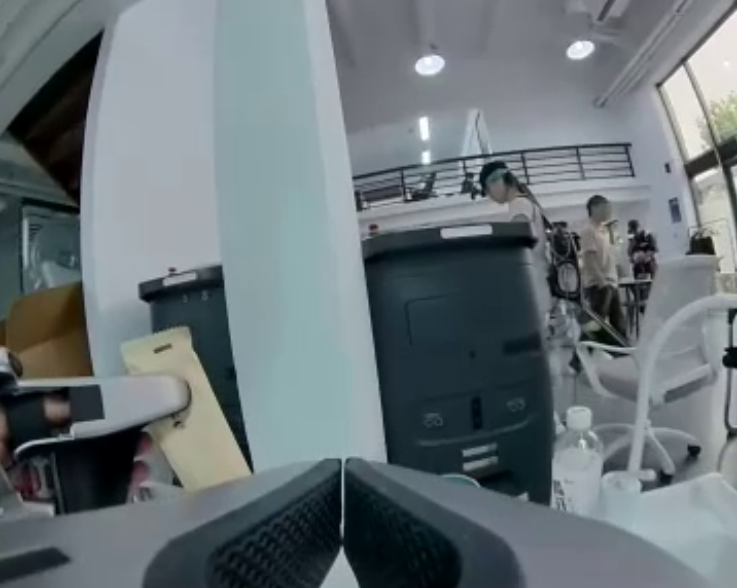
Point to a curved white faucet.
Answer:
(649,375)

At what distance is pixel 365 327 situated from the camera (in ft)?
2.079

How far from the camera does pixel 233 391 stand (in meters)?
0.828

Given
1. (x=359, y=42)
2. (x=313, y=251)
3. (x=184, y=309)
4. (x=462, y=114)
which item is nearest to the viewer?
(x=313, y=251)

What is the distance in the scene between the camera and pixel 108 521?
0.051 meters

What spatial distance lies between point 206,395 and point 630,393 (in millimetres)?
1396

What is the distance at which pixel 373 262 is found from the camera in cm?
74.1

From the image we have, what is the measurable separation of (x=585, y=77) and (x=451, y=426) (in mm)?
6902

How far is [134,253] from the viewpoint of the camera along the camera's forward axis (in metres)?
1.042

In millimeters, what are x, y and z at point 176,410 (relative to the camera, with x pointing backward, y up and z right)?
(-167, -72, -121)

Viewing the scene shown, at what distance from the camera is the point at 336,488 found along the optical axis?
93 millimetres

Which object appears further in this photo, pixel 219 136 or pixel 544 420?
pixel 544 420

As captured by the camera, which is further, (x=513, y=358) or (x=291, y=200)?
(x=513, y=358)

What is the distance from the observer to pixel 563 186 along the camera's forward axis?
510.7 centimetres

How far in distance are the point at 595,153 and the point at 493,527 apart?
7071mm

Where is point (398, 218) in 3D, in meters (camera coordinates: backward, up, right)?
(-5.735, 1.399, 0.559)

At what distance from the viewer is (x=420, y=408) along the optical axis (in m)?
0.725

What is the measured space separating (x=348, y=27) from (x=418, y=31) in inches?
43.70
